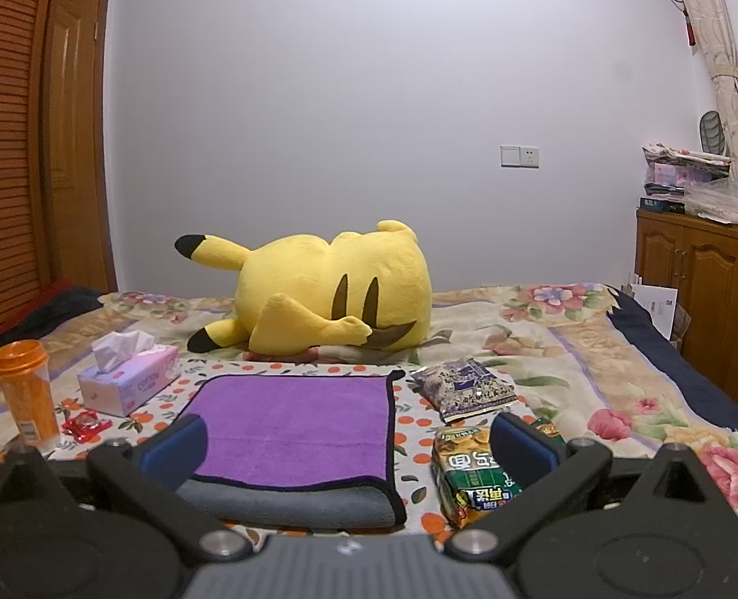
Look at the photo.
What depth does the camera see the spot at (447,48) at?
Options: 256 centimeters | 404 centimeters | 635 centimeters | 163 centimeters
163 centimeters

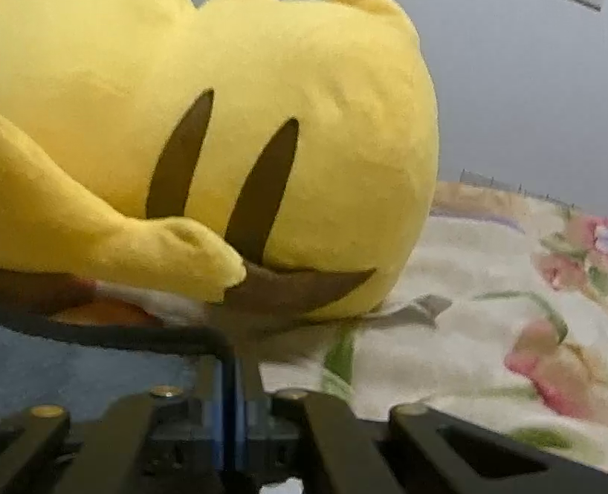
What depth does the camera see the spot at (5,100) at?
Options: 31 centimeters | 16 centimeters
31 centimeters

